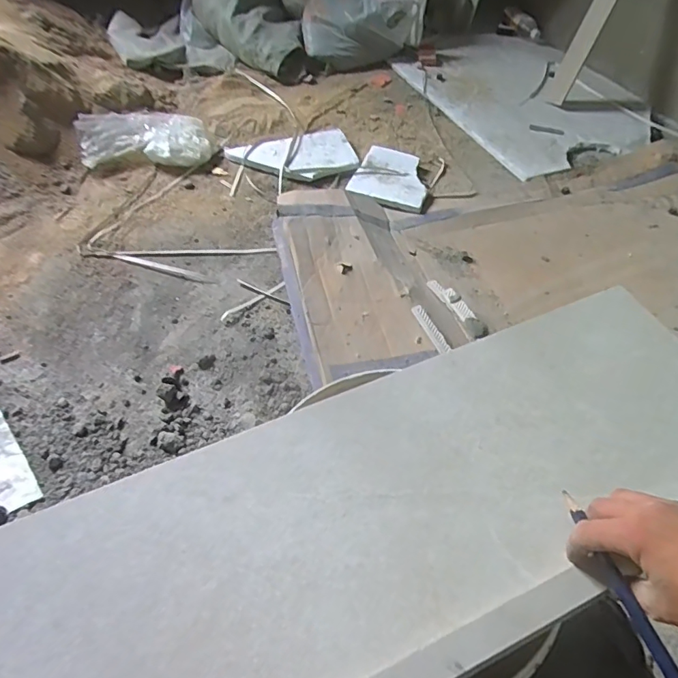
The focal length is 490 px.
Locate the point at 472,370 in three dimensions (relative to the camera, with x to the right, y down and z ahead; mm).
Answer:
(144, 34, 529)

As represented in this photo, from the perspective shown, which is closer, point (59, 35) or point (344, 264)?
point (344, 264)

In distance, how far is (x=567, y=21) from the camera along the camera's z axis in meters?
1.660

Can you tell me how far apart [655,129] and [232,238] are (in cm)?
125.9

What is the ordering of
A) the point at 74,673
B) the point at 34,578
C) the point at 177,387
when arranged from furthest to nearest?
1. the point at 177,387
2. the point at 34,578
3. the point at 74,673

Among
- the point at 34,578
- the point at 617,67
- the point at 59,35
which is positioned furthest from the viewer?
the point at 617,67

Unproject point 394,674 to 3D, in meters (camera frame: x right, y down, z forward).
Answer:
(0.041, 0.250, 0.364)

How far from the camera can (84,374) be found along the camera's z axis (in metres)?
0.944

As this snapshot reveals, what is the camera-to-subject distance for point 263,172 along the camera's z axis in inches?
50.75

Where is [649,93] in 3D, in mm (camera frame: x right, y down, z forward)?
(946, -749, 1493)

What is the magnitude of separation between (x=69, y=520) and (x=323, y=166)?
107.2 centimetres

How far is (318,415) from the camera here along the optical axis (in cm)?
49.9

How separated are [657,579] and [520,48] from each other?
1873 millimetres

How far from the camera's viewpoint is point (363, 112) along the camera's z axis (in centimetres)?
147.6

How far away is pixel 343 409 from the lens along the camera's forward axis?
0.500 m

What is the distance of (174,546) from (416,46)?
1736 millimetres

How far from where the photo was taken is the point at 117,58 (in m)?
1.483

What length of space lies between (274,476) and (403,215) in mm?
902

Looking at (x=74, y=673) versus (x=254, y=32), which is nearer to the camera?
(x=74, y=673)

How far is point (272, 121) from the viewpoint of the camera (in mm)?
1394

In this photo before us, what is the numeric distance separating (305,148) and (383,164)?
8.50 inches

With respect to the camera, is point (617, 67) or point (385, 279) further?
point (617, 67)

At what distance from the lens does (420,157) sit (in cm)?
132.5
